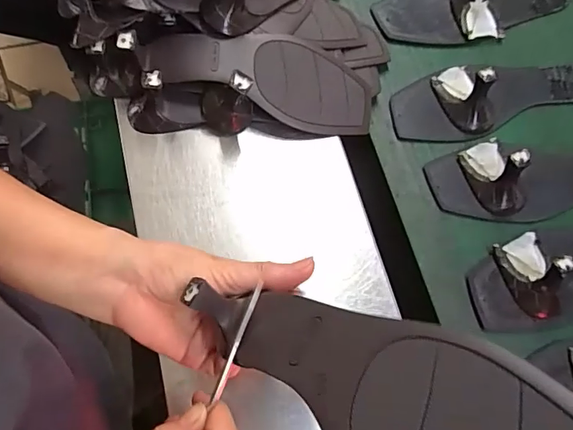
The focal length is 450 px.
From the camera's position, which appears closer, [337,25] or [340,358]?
[340,358]

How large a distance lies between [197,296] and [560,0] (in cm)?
53.5

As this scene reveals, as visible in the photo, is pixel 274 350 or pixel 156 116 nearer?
pixel 274 350

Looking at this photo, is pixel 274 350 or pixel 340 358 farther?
pixel 274 350

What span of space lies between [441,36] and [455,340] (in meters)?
0.41

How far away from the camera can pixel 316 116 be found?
1.383 ft

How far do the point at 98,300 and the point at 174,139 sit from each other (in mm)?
193

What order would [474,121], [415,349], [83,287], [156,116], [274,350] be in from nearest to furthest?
[415,349]
[274,350]
[83,287]
[156,116]
[474,121]

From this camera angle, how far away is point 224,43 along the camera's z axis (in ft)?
1.35

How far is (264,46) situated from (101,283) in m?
0.26

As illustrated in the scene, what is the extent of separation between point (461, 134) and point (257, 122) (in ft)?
0.65

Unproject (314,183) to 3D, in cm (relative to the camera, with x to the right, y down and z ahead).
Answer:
(2.5, -2.8, 43.1)

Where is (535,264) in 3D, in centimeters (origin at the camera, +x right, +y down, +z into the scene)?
(21.3, 4.3, 40.4)

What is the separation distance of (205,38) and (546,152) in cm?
34.0

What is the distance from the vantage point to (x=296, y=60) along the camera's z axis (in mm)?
424

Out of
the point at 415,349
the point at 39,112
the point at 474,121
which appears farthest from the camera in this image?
the point at 39,112

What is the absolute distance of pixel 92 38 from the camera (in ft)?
1.30

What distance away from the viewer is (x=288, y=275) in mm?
270

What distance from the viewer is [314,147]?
0.43m

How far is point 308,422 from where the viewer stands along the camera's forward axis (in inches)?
12.95

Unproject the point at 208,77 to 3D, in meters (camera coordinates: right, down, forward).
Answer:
(-0.070, -0.120, 0.405)

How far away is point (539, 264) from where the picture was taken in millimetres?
405

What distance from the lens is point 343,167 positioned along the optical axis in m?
0.43
